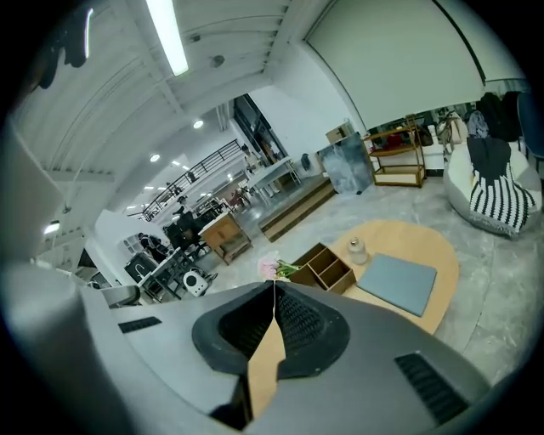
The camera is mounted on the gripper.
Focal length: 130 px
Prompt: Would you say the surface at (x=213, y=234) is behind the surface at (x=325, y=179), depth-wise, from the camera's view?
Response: No

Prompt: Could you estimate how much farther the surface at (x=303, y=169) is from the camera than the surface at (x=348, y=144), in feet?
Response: 5.9

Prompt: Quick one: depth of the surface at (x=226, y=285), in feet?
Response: 5.5

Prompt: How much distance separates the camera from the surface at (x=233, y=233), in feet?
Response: 7.0

